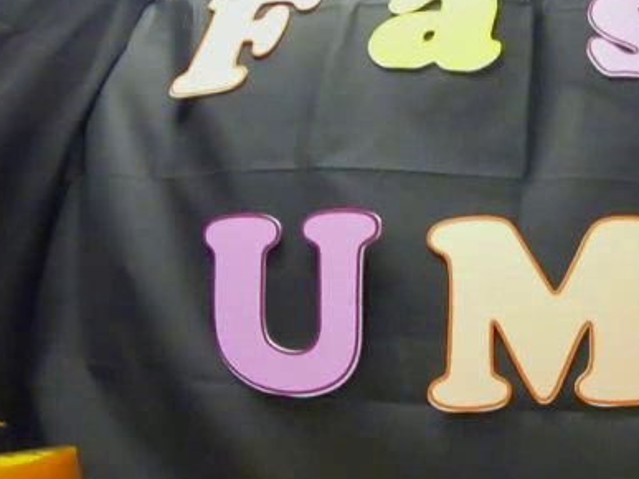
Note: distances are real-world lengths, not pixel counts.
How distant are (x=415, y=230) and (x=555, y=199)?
21.7cm

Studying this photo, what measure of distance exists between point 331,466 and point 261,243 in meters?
0.397

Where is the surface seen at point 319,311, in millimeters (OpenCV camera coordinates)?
(-2, 119, 781)

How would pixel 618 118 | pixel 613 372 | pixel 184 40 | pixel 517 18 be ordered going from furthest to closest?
pixel 184 40 → pixel 517 18 → pixel 618 118 → pixel 613 372

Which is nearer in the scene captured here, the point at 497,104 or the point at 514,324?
the point at 514,324

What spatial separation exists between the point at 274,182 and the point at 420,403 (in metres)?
0.448

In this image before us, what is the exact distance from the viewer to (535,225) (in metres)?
0.719

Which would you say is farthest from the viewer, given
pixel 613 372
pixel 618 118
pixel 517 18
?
pixel 517 18

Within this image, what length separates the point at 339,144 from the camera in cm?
84.9

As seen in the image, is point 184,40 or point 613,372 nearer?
point 613,372

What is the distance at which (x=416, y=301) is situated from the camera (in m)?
0.743

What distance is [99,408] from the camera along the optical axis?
0.829m

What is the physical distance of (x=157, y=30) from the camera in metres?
0.977

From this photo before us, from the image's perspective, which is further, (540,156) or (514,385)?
(540,156)

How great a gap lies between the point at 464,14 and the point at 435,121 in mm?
278

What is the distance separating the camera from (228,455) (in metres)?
0.793

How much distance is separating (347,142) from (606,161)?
0.412m

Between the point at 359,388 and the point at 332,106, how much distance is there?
0.520 meters

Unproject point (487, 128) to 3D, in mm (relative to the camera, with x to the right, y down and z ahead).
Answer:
(252, -204, 785)

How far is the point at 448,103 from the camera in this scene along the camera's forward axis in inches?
32.31

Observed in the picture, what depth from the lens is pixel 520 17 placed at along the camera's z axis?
2.742 feet

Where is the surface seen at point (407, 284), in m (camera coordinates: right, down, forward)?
(0.127, 0.075, 0.753)

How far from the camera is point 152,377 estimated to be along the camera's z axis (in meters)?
0.827
